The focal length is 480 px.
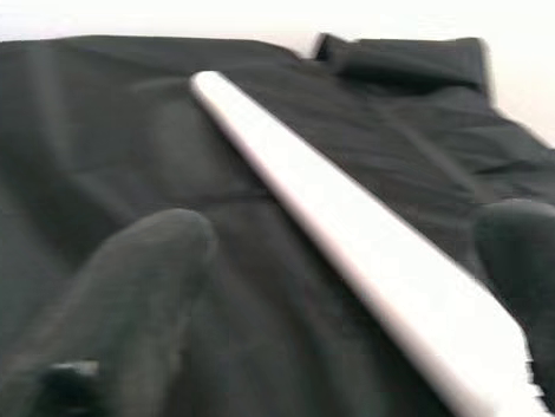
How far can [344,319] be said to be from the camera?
179 millimetres

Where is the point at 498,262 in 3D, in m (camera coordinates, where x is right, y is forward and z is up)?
(0.042, 0.088, -0.010)

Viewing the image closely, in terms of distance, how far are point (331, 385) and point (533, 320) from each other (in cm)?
9.1

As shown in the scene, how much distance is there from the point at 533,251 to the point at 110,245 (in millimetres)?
71

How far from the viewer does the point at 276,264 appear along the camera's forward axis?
0.204 metres

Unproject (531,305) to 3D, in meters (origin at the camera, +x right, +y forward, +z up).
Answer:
(0.042, 0.076, -0.016)

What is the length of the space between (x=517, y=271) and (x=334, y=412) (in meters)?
0.085

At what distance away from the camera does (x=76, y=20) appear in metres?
0.483

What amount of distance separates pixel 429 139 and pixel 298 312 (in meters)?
0.220

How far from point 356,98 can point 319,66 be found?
0.271ft

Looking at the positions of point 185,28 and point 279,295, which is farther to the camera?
point 185,28

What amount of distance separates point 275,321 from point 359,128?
0.218 meters

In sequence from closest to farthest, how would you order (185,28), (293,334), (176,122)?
(293,334) → (176,122) → (185,28)

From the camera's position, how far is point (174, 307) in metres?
0.076

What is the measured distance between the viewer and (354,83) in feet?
1.467

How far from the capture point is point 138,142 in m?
0.299

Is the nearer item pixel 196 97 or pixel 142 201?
pixel 142 201

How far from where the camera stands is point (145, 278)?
2.89 inches

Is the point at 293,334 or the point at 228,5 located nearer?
the point at 293,334

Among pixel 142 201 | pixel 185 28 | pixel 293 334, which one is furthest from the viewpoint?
pixel 185 28

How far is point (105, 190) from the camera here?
9.54 inches

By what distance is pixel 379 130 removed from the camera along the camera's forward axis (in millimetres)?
358

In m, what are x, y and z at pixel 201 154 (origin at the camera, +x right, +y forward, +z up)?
(-0.047, 0.291, 0.034)
